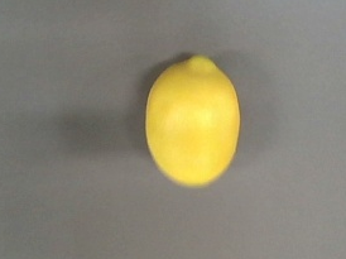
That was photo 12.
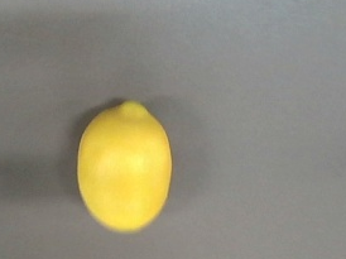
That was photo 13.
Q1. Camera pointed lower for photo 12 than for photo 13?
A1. Yes

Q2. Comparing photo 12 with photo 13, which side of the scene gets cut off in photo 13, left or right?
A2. Left

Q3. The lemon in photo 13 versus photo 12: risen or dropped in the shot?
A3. Dropped

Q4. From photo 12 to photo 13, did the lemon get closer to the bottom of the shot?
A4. Yes

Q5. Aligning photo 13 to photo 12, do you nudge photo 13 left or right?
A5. Right

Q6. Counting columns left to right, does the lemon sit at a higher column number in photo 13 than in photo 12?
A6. No

